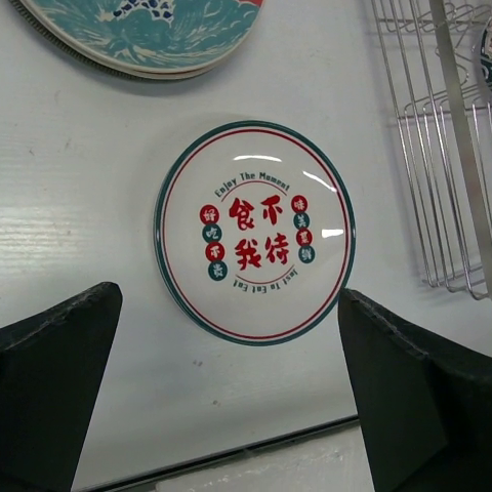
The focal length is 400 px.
Q1. How far do the fingertips need to slide left or right to match up with the frontmost white plate at <255, 219>? Answer in millimeters. Leave out the unit. Positive means right.
A1. 16

Q2. Left or right: where is the dish rack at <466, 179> relative to the jaws?
A2. right

